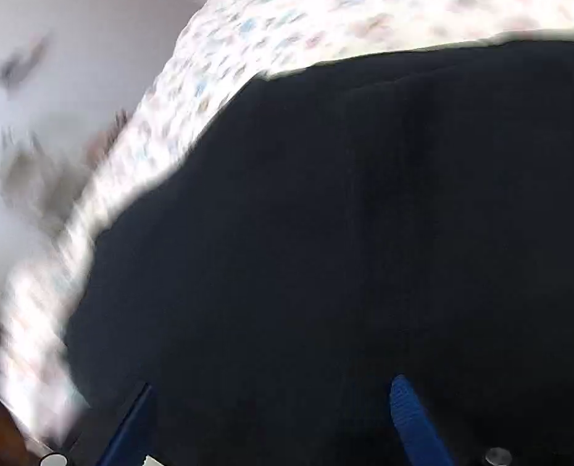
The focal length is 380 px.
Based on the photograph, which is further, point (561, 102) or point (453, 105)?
point (453, 105)

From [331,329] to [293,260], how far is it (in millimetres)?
39

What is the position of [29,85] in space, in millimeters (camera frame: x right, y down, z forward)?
(-1640, -1032, 1935)

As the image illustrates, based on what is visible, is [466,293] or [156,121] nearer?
[466,293]

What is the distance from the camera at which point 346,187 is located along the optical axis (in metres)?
0.15

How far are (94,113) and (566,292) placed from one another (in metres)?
2.68

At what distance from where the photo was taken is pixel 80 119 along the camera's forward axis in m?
2.17

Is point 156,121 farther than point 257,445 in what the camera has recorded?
Yes

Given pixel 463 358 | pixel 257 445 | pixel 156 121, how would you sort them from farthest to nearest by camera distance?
pixel 156 121, pixel 257 445, pixel 463 358

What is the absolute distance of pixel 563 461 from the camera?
0.187 ft

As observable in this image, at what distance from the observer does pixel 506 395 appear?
76 millimetres

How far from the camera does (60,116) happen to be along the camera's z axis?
208.2 cm

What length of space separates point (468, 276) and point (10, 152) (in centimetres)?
230.1

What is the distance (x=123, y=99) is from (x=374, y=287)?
106.97 inches

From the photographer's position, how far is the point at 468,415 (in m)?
0.08

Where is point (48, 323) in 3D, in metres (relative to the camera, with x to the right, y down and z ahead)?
(-0.353, 0.123, 0.471)

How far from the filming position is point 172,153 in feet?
1.57

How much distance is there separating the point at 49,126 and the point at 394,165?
253.3 cm

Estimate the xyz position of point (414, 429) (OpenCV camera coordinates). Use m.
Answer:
(0.032, 0.047, 0.080)

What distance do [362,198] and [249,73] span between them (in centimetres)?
32.0

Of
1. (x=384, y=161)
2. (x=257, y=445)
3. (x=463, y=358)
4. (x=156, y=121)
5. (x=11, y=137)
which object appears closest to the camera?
(x=463, y=358)

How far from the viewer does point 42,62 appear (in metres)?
2.00

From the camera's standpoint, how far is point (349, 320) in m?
0.12
